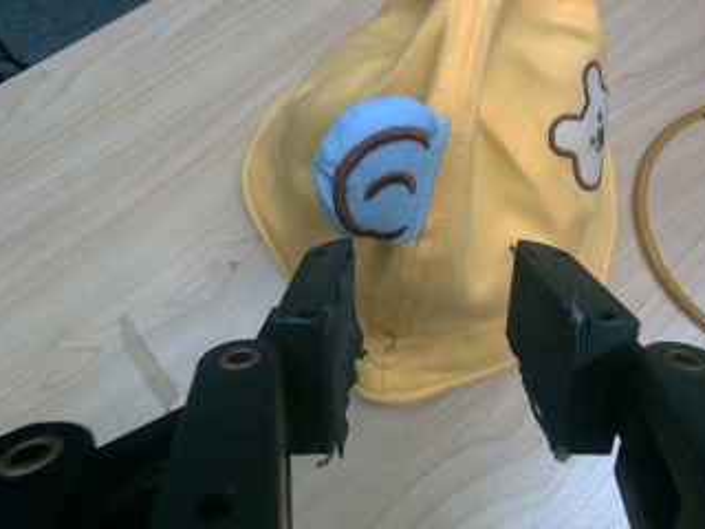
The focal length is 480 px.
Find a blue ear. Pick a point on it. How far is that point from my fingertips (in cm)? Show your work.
Where the fingertips would meet: at (432, 273), depth ~ 11.2 cm
Blue ear: at (377, 157), depth ~ 12.7 cm
Forward = object depth - fingertip depth = 12.7 - 11.2 = 1.5 cm
Right of the fingertips ~ -1.3 cm
Down from the fingertips ~ -3.0 cm
Total distance = sqrt(forward**2 + right**2 + down**2) = sqrt(1.5**2 + (-1.3)**2 + (-3.0)**2) = 3.6 cm
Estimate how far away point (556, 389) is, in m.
0.08
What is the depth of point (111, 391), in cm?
23.9
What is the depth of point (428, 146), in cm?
13.6
